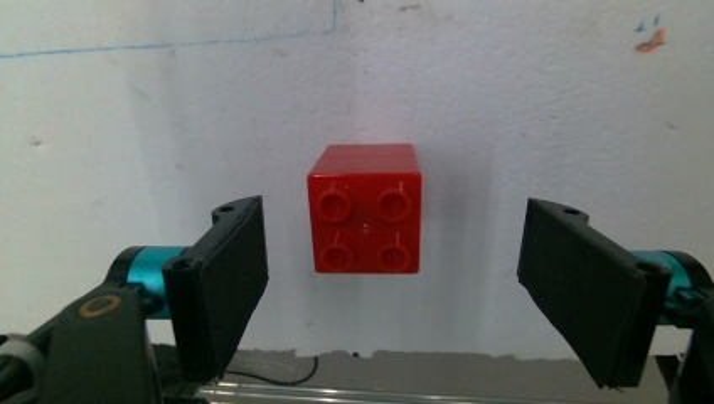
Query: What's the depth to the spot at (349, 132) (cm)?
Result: about 13.5 centimeters
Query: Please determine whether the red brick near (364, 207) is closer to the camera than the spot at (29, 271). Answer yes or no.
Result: yes
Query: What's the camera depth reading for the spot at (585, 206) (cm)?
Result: about 13.9 centimeters
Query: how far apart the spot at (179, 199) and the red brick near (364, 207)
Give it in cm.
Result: about 8.9 centimeters
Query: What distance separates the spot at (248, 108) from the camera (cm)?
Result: about 13.4 centimeters
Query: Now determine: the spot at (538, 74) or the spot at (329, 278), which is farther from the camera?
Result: the spot at (329, 278)
